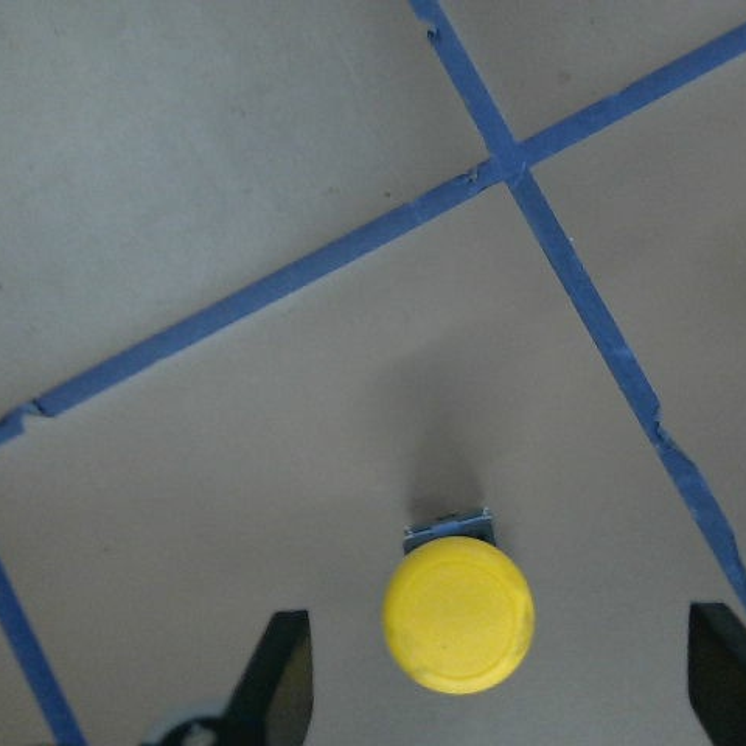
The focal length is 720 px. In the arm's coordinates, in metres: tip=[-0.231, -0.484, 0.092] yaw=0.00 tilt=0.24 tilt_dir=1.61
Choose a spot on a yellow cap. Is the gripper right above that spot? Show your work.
Yellow cap: at (459, 602)
Spot straight below the gripper: (492, 613)
Offset right in the image ≈ -0.009 m
Offset up in the image ≈ 0.002 m
Image right, in the arm's axes = (cos(yaw), sin(yaw)) = (cos(0.00), sin(0.00)) = (1.000, 0.000)
Image up, in the arm's axes = (-sin(yaw), cos(yaw)) = (0.000, 1.000)
Move = offset right * image right + offset up * image up = -0.009 * (1.000, 0.000) + 0.002 * (0.000, 1.000) = (-0.009, 0.002) m
Target = tip + move = (-0.231, -0.484) + (-0.009, 0.002) = (-0.240, -0.482) m
Length of the move = sqrt((-0.009)^2 + 0.002^2) = 0.009 m
Lined up (within 0.02 m)? 0.009 < 0.02, so yes
